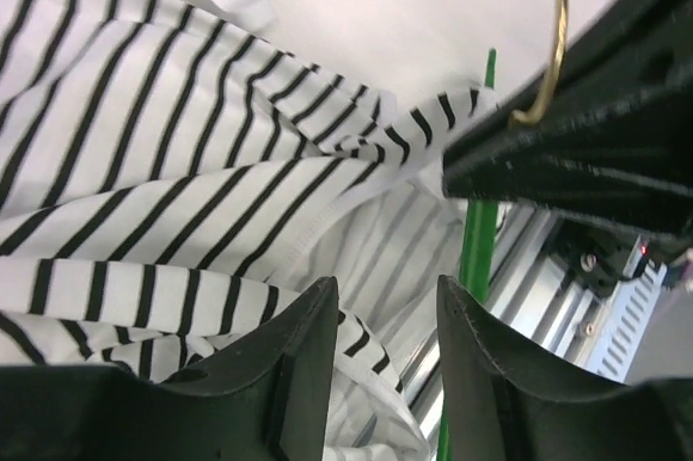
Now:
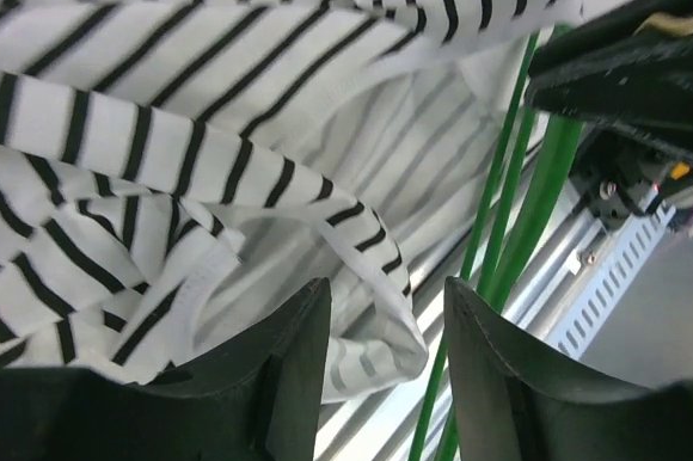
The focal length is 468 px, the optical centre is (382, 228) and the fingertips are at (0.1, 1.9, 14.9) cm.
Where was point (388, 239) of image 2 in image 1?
[373, 340]
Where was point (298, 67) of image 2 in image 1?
[279, 210]
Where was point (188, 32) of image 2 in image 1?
[185, 200]
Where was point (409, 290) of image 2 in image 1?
[402, 387]
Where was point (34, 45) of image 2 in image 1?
[65, 234]
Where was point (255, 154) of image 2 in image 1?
[243, 287]
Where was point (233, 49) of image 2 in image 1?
[223, 206]
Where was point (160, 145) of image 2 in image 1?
[164, 294]
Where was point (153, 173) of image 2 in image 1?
[160, 318]
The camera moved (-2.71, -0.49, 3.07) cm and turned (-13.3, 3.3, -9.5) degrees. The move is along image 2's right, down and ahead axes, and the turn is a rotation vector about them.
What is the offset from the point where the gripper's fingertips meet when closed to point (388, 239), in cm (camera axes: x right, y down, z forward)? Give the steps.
Match in image 1: (373, 340)
Lens distortion: small
Without the rotation = (373, 340) rotated by (13.3, -3.3, 9.5) degrees = (338, 225)
Disparity in x = 338 - 388 = -50 px
Pixels from centre = 338 - 382 = -44 px
Depth = (focal length * move right - pixels from centre * move ahead) / disparity = (468 * (-2.71) - (-44) * 3.07) / (-50) = (-1268.28 - (-135.08)) / (-50) = -1133.2 / (-50) = 22.7 cm
Right of the camera = (x - centre x) * depth / focal length = (388 - 382) * 22.7 / 468 = 0.3 cm
Down from the camera = (y - centre y) * depth / focal length = (239 - 228) * 22.7 / 468 = 0.5 cm
Offset = (right, down, depth) - fingertips = (0.3, 0.5, 22.7) - (0.1, 1.9, 14.9) = (0.2, -1.4, 7.8) cm
Between the fingers? no
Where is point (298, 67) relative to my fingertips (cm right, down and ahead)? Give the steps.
Match in image 1: (279, 210)
Lens distortion: small
Without the rotation = (279, 210) rotated by (13.3, -3.3, 9.5) degrees = (259, 77)
Disparity in x = 259 - 298 = -39 px
Pixels from centre = 259 - 382 = -123 px
Depth = (focal length * move right - pixels from centre * move ahead) / disparity = (468 * (-2.71) - (-123) * 3.07) / (-39) = (-1268.28 - (-377.61)) / (-39) = -890.67 / (-39) = 22.8 cm
Right of the camera = (x - centre x) * depth / focal length = (298 - 382) * 22.8 / 468 = -4.1 cm
Down from the camera = (y - centre y) * depth / focal length = (67 - 228) * 22.8 / 468 = -7.8 cm
Offset = (right, down, depth) - fingertips = (-4.1, -7.8, 22.8) - (0.1, 1.9, 14.9) = (-4.2, -9.7, 7.9) cm
Between the fingers? no
